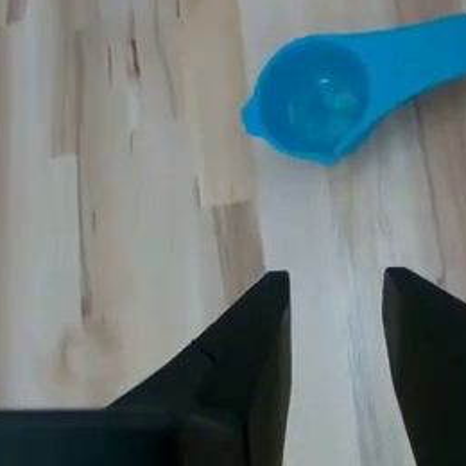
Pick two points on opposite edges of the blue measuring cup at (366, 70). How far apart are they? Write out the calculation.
True span ≈ 12.2 cm
Opposite edges: (256, 135), (463, 14)
Span in the image = √((463 - 256)² + (135 - 14)²) = 240 px
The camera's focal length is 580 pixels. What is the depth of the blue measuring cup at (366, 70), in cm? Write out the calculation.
Depth = focal length · true span / span in the image = 580 · 12.2 / 240 = 29.5 cm
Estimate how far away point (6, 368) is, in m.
0.39
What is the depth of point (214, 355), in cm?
7.0
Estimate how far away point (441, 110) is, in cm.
31.1
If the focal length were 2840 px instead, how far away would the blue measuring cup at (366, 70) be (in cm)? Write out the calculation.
Depth = focal length · true span / span in the image = 2840 · 12.2 / 240 = 144.4 cm
